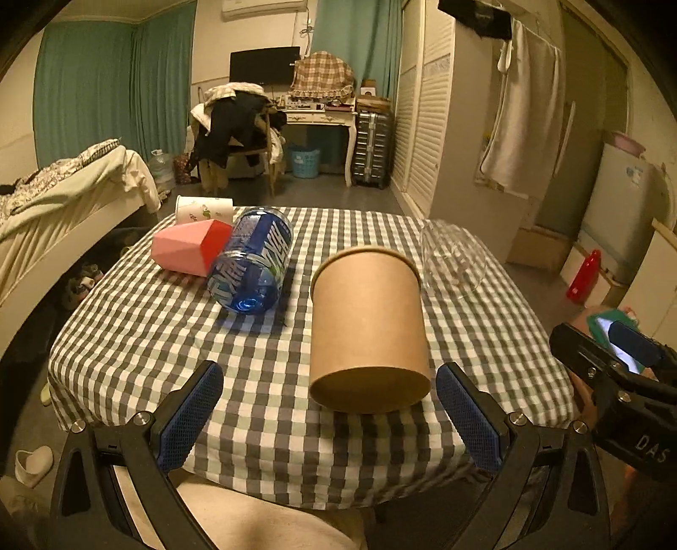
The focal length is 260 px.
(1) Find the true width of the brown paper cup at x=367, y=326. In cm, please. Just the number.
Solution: 6.8
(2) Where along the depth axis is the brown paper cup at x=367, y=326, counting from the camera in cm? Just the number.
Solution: 13.6
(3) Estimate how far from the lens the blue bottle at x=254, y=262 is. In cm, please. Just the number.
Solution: 20.1
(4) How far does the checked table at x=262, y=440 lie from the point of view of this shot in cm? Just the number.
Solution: 14.5
